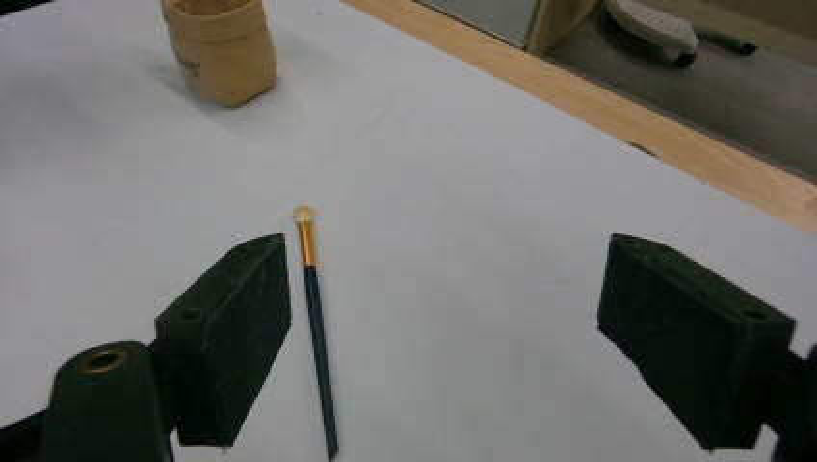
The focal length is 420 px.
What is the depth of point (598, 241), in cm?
28.8
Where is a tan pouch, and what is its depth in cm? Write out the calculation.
Pixel: (216, 27)
Edges: (174, 52), (274, 52)
Size in the image = 274 - 174 = 100 px
Actual size ~ 7.4 cm
Distance = focal length * actual size / size in the image = 420 * 7.4 / 100 = 31.1 cm
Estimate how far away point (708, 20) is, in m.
1.10
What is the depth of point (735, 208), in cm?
31.4
